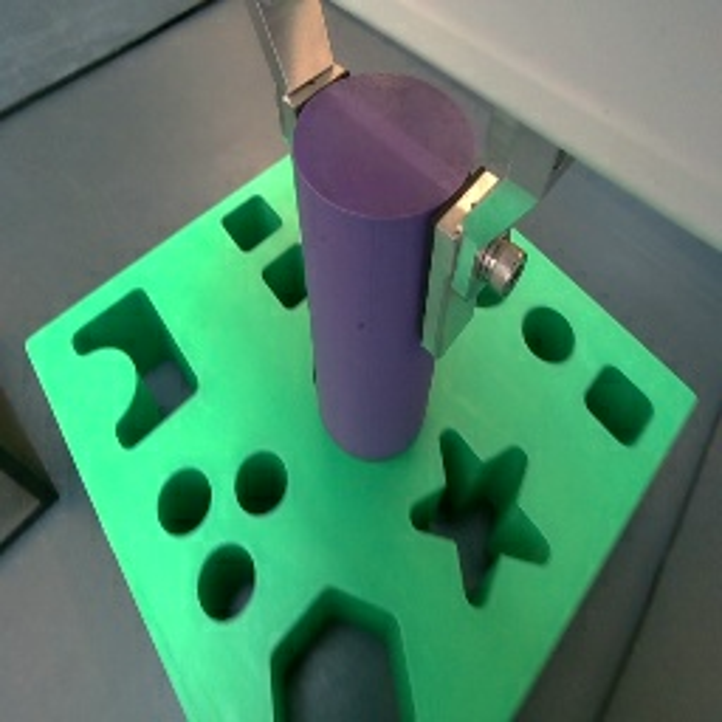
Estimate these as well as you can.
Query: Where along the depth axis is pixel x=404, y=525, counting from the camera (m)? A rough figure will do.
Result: ~0.18 m.
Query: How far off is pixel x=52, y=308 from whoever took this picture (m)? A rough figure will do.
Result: ~0.28 m.
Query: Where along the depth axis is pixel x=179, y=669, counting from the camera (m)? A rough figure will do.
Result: ~0.15 m.
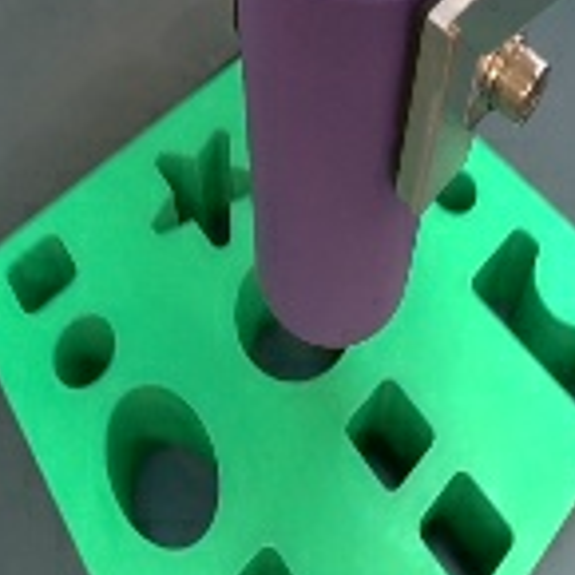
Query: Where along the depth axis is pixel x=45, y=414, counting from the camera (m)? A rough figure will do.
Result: ~0.26 m.
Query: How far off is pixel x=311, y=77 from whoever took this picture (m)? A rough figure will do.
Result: ~0.12 m.
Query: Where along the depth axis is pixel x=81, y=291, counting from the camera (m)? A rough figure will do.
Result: ~0.28 m.
